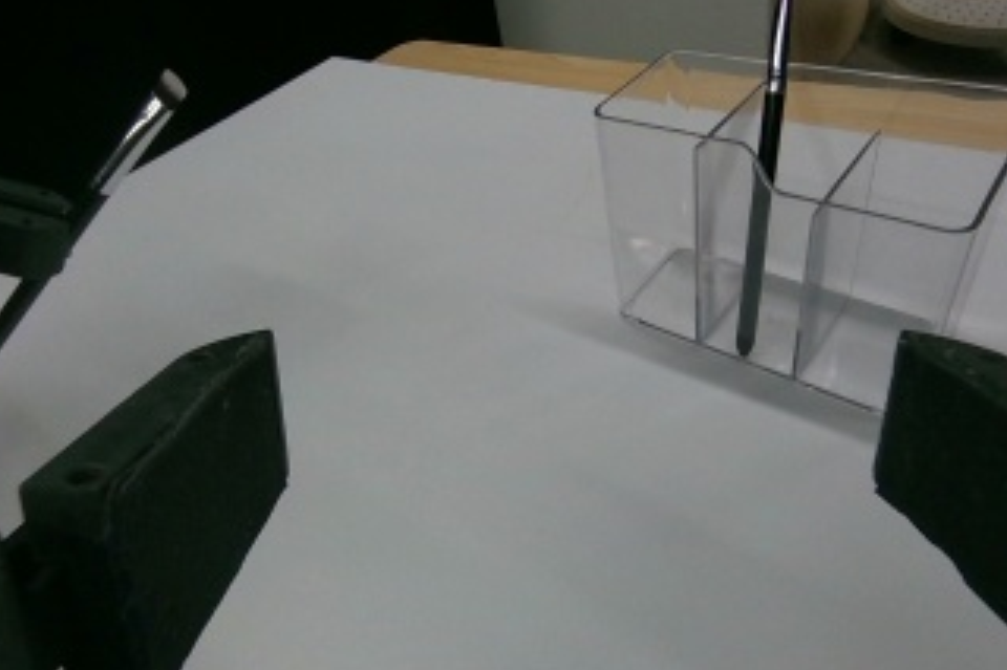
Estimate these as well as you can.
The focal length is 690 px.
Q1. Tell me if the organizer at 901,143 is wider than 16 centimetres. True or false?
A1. false

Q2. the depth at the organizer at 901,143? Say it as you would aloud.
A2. twenty-four centimetres

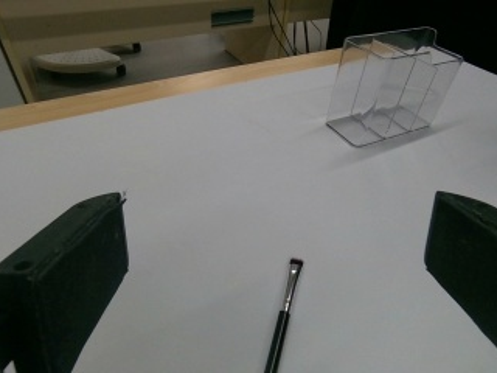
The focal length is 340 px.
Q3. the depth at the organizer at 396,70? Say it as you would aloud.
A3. thirty-two centimetres

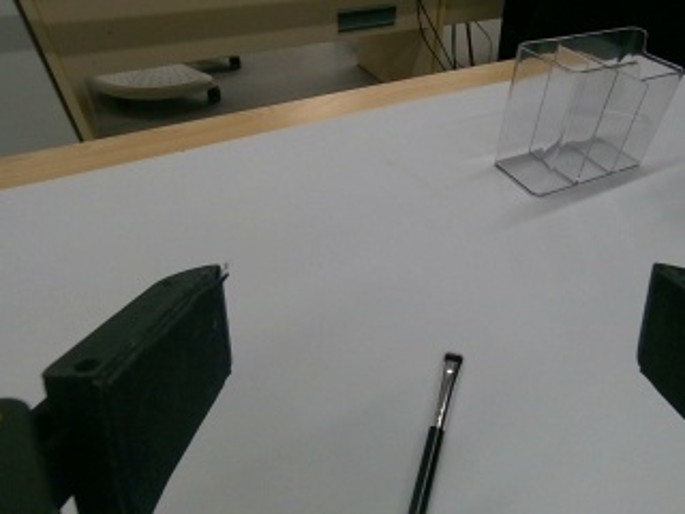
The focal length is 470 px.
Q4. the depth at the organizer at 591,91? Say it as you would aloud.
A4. thirty-two centimetres

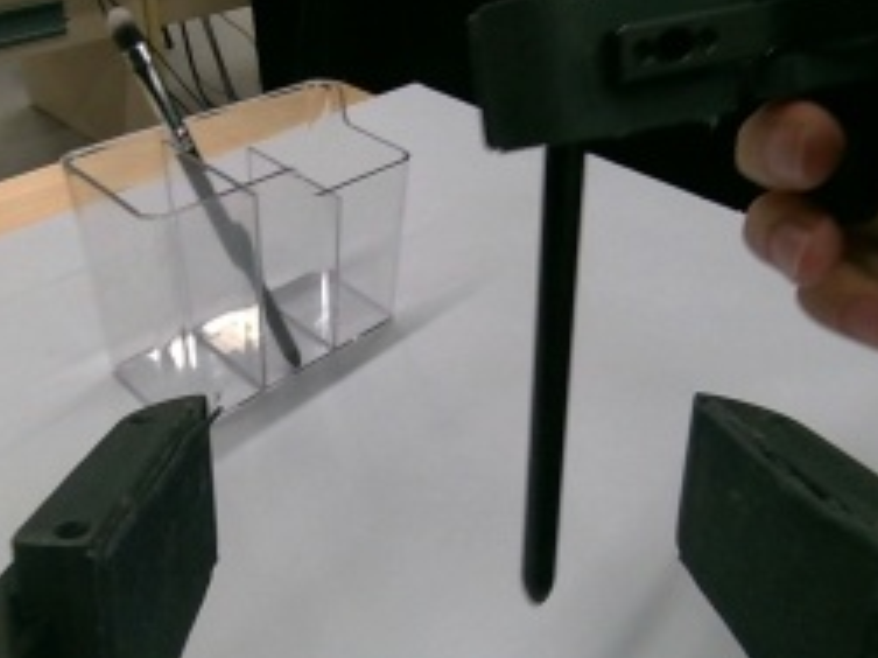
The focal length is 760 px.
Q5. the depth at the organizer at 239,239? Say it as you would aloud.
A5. twenty-seven centimetres

